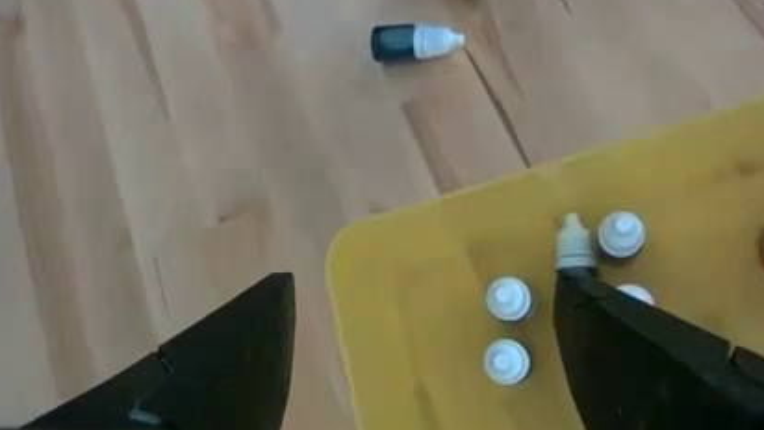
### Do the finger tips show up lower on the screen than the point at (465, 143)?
yes

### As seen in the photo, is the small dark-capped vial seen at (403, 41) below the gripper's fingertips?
no

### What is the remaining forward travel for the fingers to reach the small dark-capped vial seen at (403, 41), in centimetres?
22.7

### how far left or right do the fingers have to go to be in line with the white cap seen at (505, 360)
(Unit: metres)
right by 0.038

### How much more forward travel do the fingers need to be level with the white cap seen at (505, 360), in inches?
4.1

